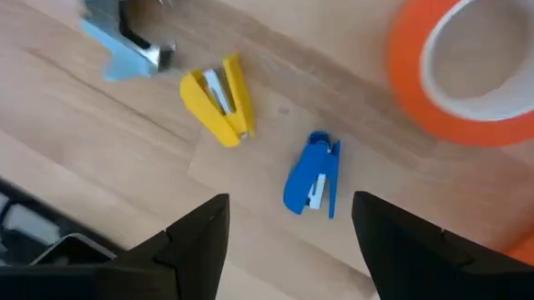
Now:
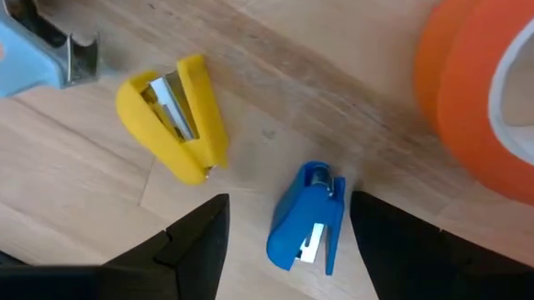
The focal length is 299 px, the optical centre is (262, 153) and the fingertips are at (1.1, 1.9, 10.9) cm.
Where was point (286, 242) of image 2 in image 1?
[297, 192]
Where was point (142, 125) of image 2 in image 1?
[197, 103]
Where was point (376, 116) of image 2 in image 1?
[361, 95]
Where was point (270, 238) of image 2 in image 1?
[285, 189]
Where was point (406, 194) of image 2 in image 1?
[388, 155]
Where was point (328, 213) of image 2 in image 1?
[328, 165]
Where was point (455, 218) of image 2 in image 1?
[429, 173]
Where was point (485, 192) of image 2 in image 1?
[452, 150]
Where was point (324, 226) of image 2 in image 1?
[326, 176]
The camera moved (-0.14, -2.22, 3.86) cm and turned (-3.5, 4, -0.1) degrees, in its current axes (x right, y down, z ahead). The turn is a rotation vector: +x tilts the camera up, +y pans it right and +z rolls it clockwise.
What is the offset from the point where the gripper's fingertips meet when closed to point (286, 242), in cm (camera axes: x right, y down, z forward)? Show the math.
In image 1: (297, 192)
Lens distortion: small
With the camera's turn undone = (297, 192) rotated by (3.5, -4, 0.1) degrees = (276, 173)
Parallax in y = 173 - 242 = -69 px
Pixels from centre = 173 - 153 = 20 px
Depth = (focal length · move down - pixels from centre · move ahead) / parallax = (299 · (-2.22) - 20 · 3.86) / (-69) = (-663.78 - 77.2) / (-69) = -740.98 / (-69) = 10.7 cm
Right of the camera = (x - centre x) · depth / focal length = (286 - 262) · 10.7 / 299 = 0.9 cm
Down from the camera = (y - centre y) · depth / focal length = (242 - 153) · 10.7 / 299 = 3.2 cm
From the fingertips = (right, down, depth) - fingertips = (0.9, 3.2, 10.7) - (1.1, 1.9, 10.9) = (-0.2, 1.3, -0.2) cm
Between the fingers? maybe
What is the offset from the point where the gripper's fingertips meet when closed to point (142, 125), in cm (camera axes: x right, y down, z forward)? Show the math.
In image 1: (197, 103)
Lens distortion: small
With the camera's turn undone = (197, 103) rotated by (3.5, -4, 0.1) degrees = (174, 83)
Parallax in y = 83 - 125 = -42 px
Pixels from centre = 83 - 153 = -70 px
Depth = (focal length · move down - pixels from centre · move ahead) / parallax = (299 · (-2.22) - (-70) · 3.86) / (-42) = (-663.78 - (-270.2)) / (-42) = -393.58 / (-42) = 9.4 cm
Right of the camera = (x - centre x) · depth / focal length = (142 - 262) · 9.4 / 299 = -3.8 cm
Down from the camera = (y - centre y) · depth / focal length = (125 - 153) · 9.4 / 299 = -0.9 cm
From the fingertips = (right, down, depth) - fingertips = (-3.8, -0.9, 9.4) - (1.1, 1.9, 10.9) = (-4.9, -2.8, -1.5) cm
Between the fingers? no
